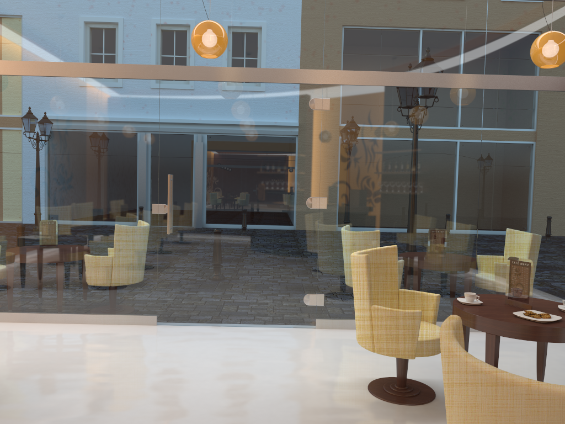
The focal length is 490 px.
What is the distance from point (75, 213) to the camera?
4968mm

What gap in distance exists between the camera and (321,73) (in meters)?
4.92

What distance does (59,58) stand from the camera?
4.89 m

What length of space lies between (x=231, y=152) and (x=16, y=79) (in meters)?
2.26

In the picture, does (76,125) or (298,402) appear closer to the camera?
(298,402)

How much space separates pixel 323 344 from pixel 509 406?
3398 mm

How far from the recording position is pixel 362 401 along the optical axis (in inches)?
132

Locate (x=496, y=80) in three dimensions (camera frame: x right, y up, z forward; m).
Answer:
(2.17, 1.33, 4.96)

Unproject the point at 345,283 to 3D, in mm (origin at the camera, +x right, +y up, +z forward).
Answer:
(652, -737, 5050)

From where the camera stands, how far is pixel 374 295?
12.4ft

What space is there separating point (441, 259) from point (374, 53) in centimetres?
221

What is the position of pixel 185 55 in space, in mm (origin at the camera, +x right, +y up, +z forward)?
(-976, 1568, 4906)

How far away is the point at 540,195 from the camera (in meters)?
5.03

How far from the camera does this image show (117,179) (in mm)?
4957

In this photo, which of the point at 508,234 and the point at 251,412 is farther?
the point at 508,234

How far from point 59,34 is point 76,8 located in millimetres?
316

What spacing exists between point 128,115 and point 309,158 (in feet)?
6.17

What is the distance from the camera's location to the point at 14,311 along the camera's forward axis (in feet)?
16.4

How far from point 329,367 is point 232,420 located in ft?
3.86

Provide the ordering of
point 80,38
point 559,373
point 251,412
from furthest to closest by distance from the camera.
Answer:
1. point 80,38
2. point 559,373
3. point 251,412

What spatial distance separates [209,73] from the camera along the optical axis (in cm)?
491

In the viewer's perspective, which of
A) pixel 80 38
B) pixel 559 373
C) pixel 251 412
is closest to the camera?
pixel 251 412

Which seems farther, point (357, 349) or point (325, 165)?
point (325, 165)
